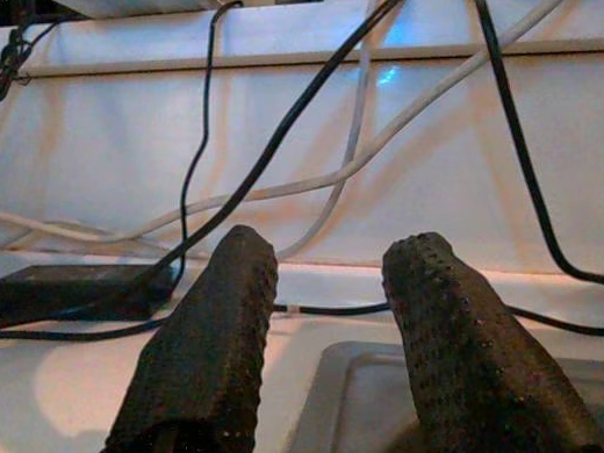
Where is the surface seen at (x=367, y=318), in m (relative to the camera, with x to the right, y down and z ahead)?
(0.050, 0.070, 0.356)

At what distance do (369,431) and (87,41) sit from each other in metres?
0.350

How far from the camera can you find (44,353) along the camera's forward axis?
1.020ft

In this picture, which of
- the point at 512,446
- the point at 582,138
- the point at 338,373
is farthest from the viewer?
the point at 582,138

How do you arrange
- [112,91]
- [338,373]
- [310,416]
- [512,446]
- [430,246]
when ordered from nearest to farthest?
[512,446] → [430,246] → [310,416] → [338,373] → [112,91]

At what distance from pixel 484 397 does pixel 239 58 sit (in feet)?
1.087

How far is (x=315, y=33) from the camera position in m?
0.330

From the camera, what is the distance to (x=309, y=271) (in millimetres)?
375

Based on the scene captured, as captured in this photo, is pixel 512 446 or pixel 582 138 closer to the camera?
pixel 512 446

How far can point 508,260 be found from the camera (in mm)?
345

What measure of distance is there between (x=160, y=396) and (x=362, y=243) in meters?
0.313

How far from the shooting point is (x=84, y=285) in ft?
1.176

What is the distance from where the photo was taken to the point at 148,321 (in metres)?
0.355

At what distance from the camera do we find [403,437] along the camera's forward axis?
0.758ft

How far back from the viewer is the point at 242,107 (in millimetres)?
364

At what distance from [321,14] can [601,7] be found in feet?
0.585

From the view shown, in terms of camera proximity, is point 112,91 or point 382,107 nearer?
point 382,107

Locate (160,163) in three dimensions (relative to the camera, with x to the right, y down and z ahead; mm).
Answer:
(-118, -53, 387)

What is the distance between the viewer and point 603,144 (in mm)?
315

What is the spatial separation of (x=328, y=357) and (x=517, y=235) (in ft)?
0.539

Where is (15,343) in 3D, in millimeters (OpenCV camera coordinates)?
(-200, 81, 326)

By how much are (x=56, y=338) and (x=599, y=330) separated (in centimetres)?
37.6
